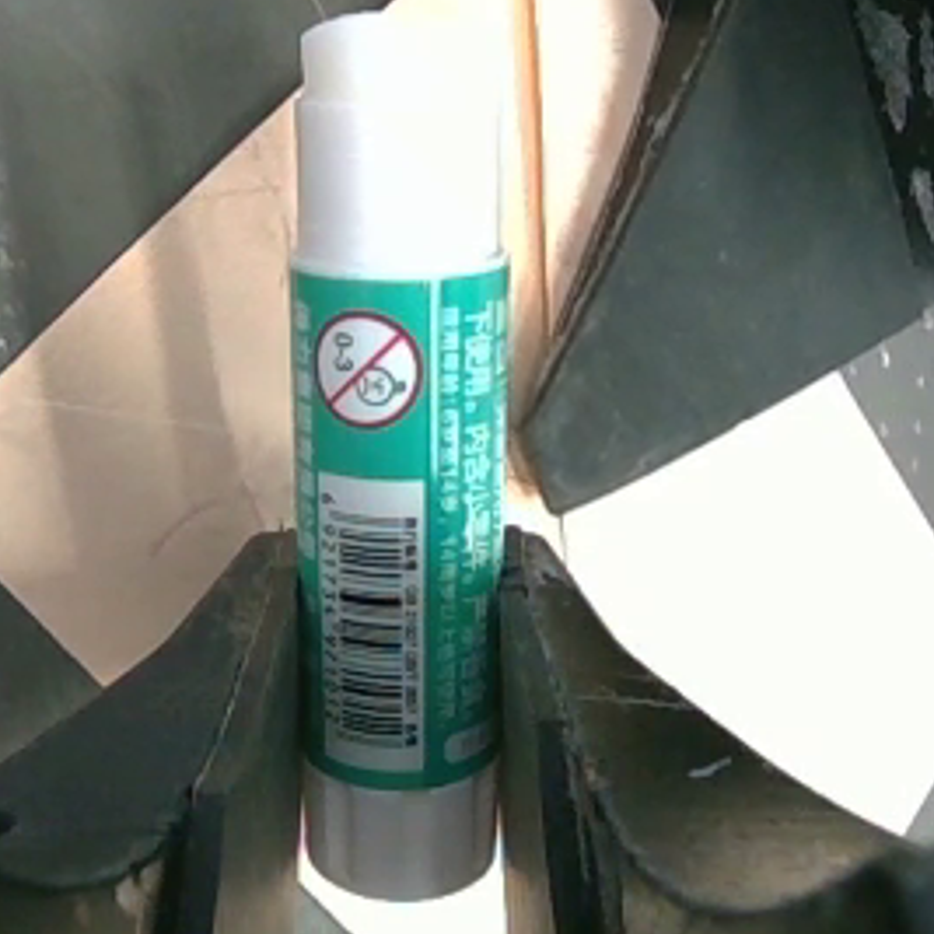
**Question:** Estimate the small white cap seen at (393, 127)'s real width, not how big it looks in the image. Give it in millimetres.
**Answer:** About 17 millimeters

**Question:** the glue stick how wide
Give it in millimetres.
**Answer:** About 18 millimeters

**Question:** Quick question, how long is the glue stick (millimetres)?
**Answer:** About 79 millimeters

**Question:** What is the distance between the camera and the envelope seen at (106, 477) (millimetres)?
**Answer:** About 141 millimeters

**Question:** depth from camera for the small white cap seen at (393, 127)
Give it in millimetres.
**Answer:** About 112 millimeters

